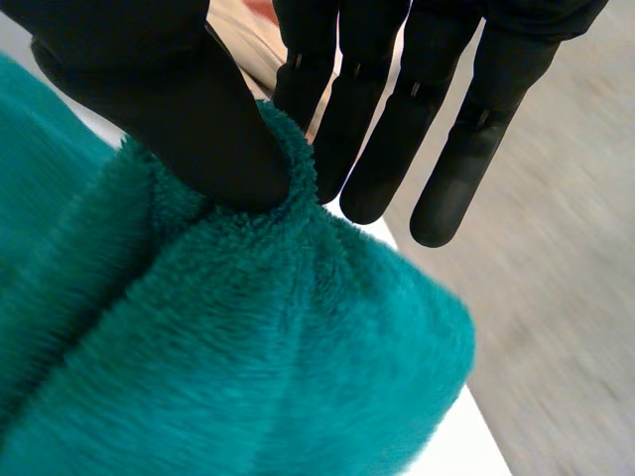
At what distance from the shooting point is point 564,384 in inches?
21.16

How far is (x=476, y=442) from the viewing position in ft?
1.618

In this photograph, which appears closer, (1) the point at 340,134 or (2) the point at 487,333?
(1) the point at 340,134

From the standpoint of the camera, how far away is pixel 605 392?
51.0 centimetres

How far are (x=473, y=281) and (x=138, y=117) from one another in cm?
66.0

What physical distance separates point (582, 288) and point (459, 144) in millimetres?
560

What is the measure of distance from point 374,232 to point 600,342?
35.5cm

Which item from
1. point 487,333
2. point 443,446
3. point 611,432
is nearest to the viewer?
point 443,446

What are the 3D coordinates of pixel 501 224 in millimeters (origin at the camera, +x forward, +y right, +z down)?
(645, 310, -17)

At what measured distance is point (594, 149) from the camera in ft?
1.946

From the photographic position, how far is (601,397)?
0.511 meters

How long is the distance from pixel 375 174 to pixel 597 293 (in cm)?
56.6

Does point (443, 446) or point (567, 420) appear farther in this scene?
point (567, 420)

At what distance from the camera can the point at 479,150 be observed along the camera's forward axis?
121 mm

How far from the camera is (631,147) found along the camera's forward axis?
0.566m

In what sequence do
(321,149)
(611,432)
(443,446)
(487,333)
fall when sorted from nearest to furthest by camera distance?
(321,149)
(443,446)
(611,432)
(487,333)

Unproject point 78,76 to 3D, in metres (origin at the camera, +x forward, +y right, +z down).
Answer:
(0.060, -0.037, -0.025)

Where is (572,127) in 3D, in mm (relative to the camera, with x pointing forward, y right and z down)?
(619, 414, -172)

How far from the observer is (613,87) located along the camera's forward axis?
601 mm

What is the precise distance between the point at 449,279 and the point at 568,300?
174 millimetres

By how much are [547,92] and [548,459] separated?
0.568 meters

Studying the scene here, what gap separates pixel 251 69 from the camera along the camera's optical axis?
0.421 m
